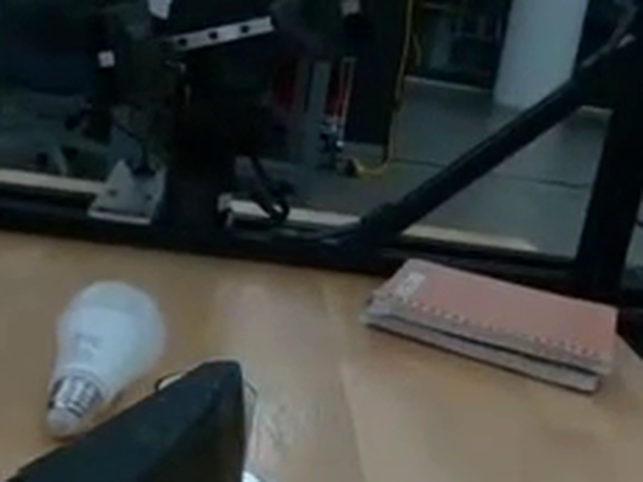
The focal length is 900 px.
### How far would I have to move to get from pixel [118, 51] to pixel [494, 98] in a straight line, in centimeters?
Close to 452.0 cm.

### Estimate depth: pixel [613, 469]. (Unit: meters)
Depth: 0.504 m.

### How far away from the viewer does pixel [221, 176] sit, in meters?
Pixel [221, 176] sits about 0.740 m away.

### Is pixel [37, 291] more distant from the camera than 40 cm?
yep

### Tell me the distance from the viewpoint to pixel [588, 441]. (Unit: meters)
I'd estimate 0.530 m.

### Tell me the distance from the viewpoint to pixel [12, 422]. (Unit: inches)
Close to 17.9 in.

